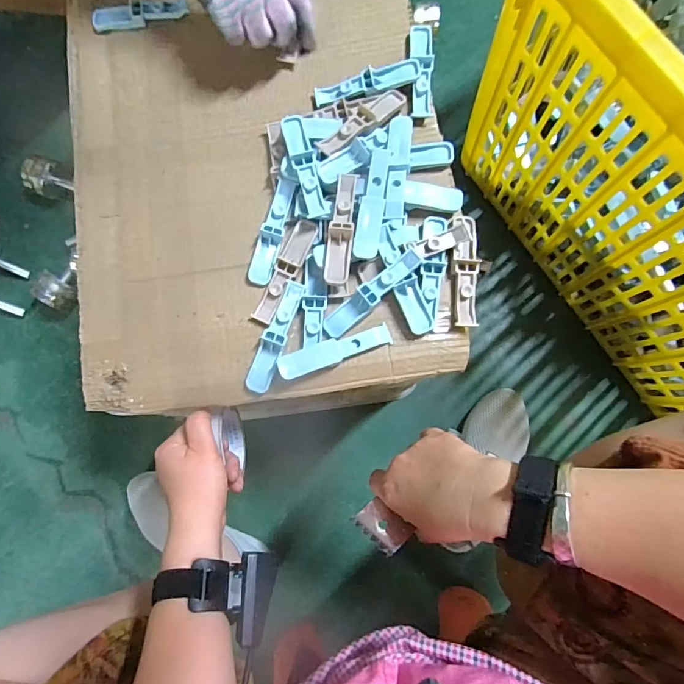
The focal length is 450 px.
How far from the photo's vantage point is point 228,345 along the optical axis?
1.302ft

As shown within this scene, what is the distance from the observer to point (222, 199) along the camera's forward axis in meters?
0.429

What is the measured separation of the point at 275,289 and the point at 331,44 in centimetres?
26.5

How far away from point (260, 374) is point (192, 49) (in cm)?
34.3

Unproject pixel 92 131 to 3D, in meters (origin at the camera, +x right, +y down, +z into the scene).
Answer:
(-0.249, -0.209, 0.442)

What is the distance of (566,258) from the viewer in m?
0.656

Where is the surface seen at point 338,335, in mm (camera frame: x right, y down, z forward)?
(-4, -5, 389)

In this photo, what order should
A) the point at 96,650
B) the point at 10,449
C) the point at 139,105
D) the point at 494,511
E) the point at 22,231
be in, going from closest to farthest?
1. the point at 494,511
2. the point at 96,650
3. the point at 139,105
4. the point at 10,449
5. the point at 22,231

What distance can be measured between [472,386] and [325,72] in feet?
1.566

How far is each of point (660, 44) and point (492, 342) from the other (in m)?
0.438

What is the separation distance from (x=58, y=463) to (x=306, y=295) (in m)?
0.555

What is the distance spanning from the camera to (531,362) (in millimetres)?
726

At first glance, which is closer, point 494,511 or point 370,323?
point 494,511

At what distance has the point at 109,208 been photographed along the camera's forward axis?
1.403 ft

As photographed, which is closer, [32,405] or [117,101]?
[117,101]

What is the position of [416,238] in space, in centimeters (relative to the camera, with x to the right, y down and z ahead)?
(6.5, -9.1, 40.6)

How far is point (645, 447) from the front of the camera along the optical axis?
0.314 m

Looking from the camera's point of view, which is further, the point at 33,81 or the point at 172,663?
the point at 33,81

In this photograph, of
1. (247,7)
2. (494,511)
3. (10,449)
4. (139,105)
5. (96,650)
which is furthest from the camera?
(10,449)

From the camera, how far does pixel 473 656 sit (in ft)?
1.099

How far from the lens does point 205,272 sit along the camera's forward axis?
40.9 centimetres

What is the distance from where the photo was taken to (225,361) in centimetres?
39.3

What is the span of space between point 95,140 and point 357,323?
0.320 meters
